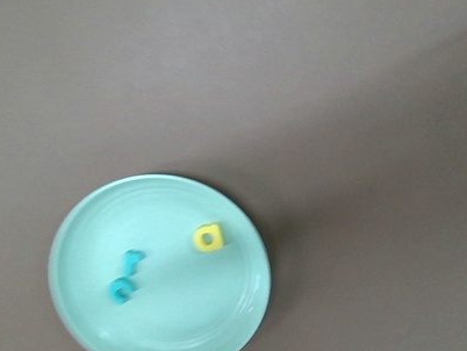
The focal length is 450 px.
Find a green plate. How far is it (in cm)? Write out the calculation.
Position in the image: (196, 305)
Edges: (49, 276), (270, 276)
Apparent size = 270 - 49 = 221 px
Real size ~ 19.8 cm
Distance from the camera = focal length * real size / apparent size = 450 * 19.8 / 221 = 40.3 cm
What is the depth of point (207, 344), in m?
0.434
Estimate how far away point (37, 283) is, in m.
0.432
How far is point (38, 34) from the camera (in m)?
0.373
